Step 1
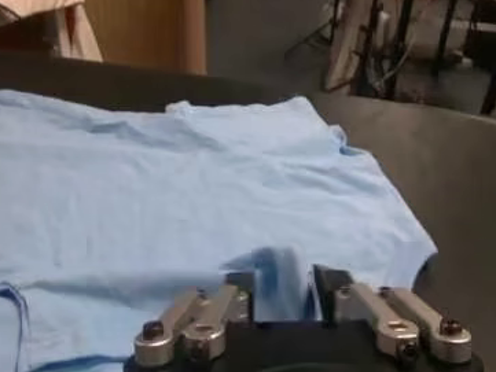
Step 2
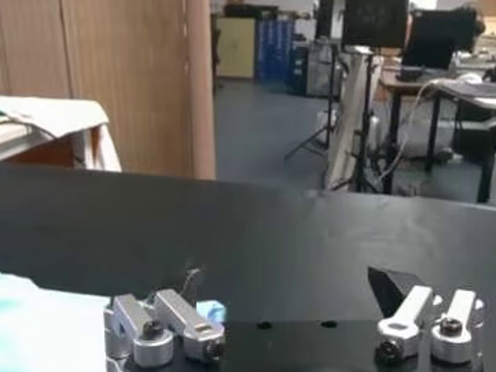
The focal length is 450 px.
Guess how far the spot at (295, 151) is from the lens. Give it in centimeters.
358.4
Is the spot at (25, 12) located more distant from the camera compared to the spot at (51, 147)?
Yes
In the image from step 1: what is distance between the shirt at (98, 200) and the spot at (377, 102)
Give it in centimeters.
34.8
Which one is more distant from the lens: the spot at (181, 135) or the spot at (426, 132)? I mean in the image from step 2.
spot at (426, 132)
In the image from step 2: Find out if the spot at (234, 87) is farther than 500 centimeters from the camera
Yes
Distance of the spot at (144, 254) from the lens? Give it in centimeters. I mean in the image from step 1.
30.3
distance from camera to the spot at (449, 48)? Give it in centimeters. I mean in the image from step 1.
343.2
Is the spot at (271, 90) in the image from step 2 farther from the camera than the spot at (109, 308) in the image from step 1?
Yes
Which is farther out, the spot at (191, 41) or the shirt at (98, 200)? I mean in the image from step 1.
spot at (191, 41)
